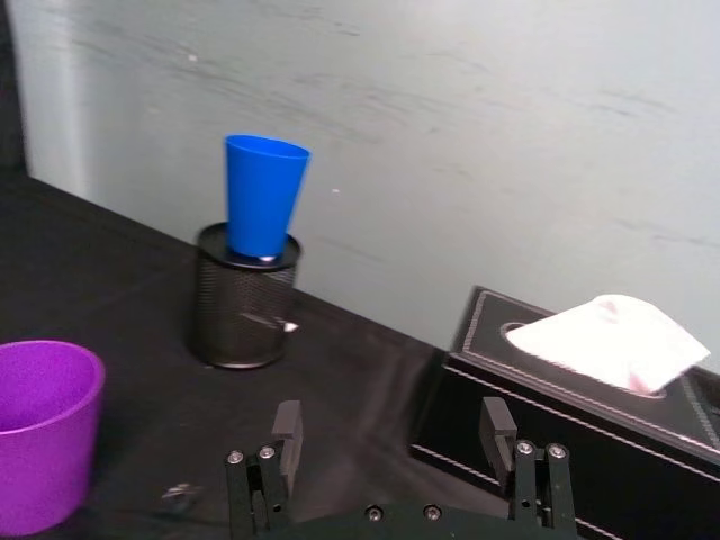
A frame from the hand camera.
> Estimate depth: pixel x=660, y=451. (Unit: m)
0.253 meters
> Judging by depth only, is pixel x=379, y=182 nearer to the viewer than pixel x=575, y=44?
no
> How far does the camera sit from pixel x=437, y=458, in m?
0.313 meters
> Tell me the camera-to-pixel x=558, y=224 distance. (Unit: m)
0.624 meters
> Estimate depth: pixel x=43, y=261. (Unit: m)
0.439 meters
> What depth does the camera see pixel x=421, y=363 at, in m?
0.428 meters
